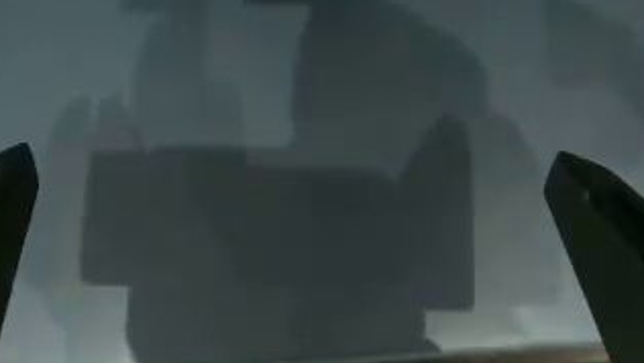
The distance from the camera to the spot at x=561, y=54 is 0.174 metres.
The spot at x=343, y=196 has a depth from the camera of 0.169 metres.
The spot at x=443, y=149 lies at roughly 0.171 metres from the camera.
Straight-line distance, the spot at x=184, y=56 to the spot at x=168, y=249: 0.050 metres.
The spot at x=184, y=56 lies at roughly 0.170 metres from the camera.
The distance from the camera to the spot at x=365, y=202 comes out to 0.169 metres.
The direct distance between the spot at x=343, y=196 and the spot at x=561, y=54 works out to 0.065 metres.
